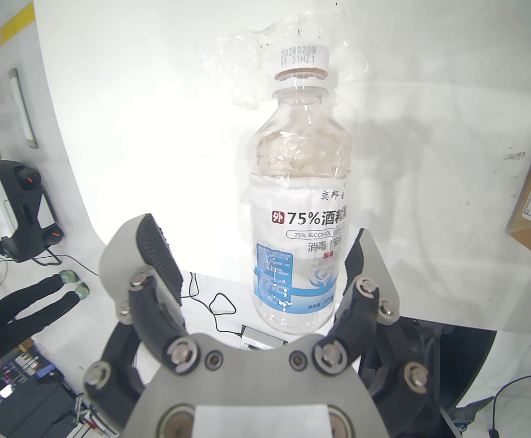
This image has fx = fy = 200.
Query: Is the width of the bottle larger than 8 cm?
Result: No
Query: In image coordinates, must the bottle move up or down to reach the blue label?
Result: Down
